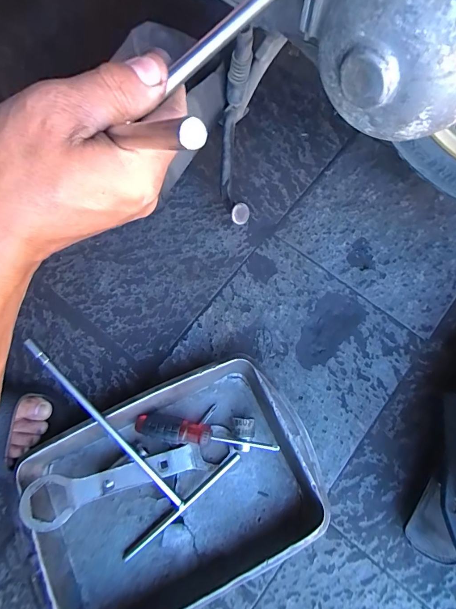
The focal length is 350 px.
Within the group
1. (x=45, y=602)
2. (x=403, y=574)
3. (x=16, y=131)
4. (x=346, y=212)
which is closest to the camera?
(x=16, y=131)

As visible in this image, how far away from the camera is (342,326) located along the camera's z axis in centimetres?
53.1

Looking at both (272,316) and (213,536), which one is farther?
(272,316)

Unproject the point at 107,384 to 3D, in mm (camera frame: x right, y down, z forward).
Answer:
(-175, 116, 501)

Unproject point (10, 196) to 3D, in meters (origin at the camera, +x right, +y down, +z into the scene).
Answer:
(-0.098, -0.049, 0.160)

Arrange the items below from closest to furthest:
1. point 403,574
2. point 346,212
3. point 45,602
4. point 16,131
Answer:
1. point 16,131
2. point 45,602
3. point 403,574
4. point 346,212

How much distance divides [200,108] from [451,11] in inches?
15.38

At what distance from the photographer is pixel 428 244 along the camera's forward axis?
22.60 inches

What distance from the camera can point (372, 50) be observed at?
0.278 metres

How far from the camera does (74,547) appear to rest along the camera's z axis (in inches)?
16.79

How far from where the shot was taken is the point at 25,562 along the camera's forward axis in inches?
15.89

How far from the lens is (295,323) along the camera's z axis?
0.531 m

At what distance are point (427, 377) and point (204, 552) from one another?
39.2 cm

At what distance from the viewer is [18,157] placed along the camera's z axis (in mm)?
155

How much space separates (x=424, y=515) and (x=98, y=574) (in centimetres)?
42.1

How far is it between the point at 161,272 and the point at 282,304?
0.199m

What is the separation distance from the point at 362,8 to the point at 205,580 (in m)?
0.613

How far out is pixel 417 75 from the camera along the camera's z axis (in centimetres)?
27.5

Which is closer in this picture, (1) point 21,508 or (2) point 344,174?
(1) point 21,508

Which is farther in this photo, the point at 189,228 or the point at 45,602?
the point at 189,228

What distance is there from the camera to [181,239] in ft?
1.883

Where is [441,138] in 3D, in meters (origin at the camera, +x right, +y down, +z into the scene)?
(0.291, -0.225, 0.482)

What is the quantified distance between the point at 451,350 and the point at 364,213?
255mm
